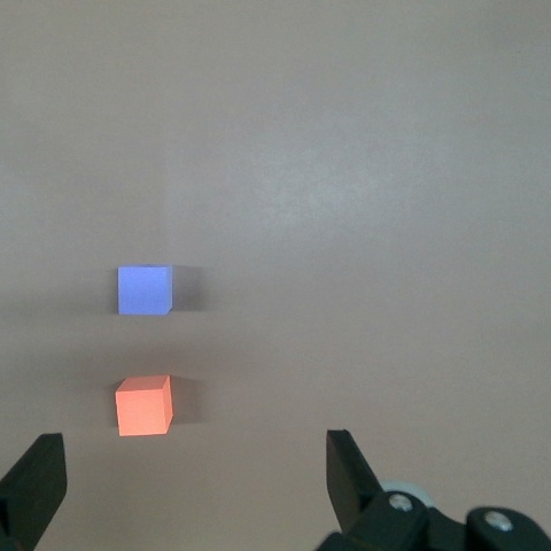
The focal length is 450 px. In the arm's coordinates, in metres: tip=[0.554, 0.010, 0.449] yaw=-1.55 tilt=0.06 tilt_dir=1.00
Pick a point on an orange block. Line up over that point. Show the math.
Orange block: at (142, 396)
Where the gripper would land: (230, 292)
Error right in the image ≈ -0.113 m
Error up in the image ≈ -0.127 m
Image right, in the arm's axes = (cos(yaw), sin(yaw)) = (cos(-1.55), sin(-1.55)) = (0.021, -1.000)
Image up, in the arm's axes = (-sin(yaw), cos(yaw)) = (1.000, 0.021)
Move = error right × image right + error up × image up = -0.113 × (0.021, -1.000) + (-0.127) × (1.000, 0.021) = (-0.129, 0.110) m
Target = tip + move = (0.554, 0.010) + (-0.129, 0.110) = (0.425, 0.120) m
Length of the move = √((-0.129)² + 0.110²) = 0.170 m
Lined up before the move (within 0.02 m)? 0.170 ≥ 0.02, so no
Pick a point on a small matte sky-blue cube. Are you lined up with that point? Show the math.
Small matte sky-blue cube: at (145, 286)
Where the gripper would land: (230, 292)
Error right in the image ≈ -0.103 m
Error up in the image ≈ 0.017 m
Image right, in the arm's axes = (cos(yaw), sin(yaw)) = (cos(-1.55), sin(-1.55)) = (0.021, -1.000)
Image up, in the arm's axes = (-sin(yaw), cos(yaw)) = (1.000, 0.021)
Move = error right × image right + error up × image up = -0.103 × (0.021, -1.000) + 0.017 × (1.000, 0.021) = (0.015, 0.103) m
Target = tip + move = (0.554, 0.010) + (0.015, 0.103) = (0.569, 0.113) m
Length of the move = √(0.015² + 0.103²) = 0.104 m
Lined up (within 0.02 m)? 0.104 ≥ 0.02, so no
